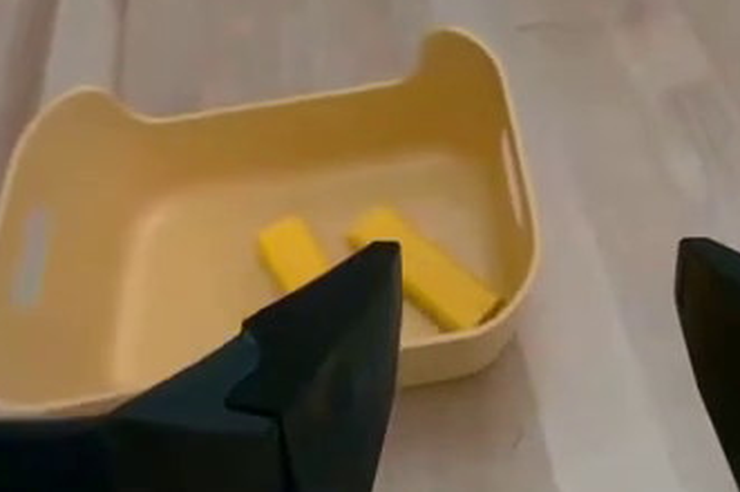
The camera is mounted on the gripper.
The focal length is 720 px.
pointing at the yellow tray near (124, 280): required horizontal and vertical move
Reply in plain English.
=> Move 0.175 meters left and 0.122 meters down.
